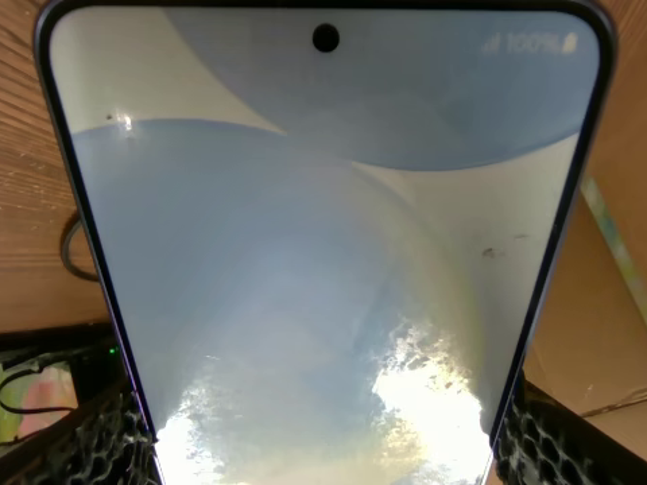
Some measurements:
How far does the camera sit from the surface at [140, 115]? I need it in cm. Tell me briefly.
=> Seen from the camera, the surface at [140, 115] lies at a depth of 6.2 cm.
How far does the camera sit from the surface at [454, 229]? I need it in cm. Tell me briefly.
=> Seen from the camera, the surface at [454, 229] lies at a depth of 6.9 cm.
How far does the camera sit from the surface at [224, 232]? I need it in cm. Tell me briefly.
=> Seen from the camera, the surface at [224, 232] lies at a depth of 7.0 cm.
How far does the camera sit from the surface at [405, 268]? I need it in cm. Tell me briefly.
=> Seen from the camera, the surface at [405, 268] lies at a depth of 7.2 cm.
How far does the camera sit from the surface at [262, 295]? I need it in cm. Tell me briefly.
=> Seen from the camera, the surface at [262, 295] lies at a depth of 7.5 cm.
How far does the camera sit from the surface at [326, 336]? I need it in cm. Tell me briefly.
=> Seen from the camera, the surface at [326, 336] lies at a depth of 7.9 cm.
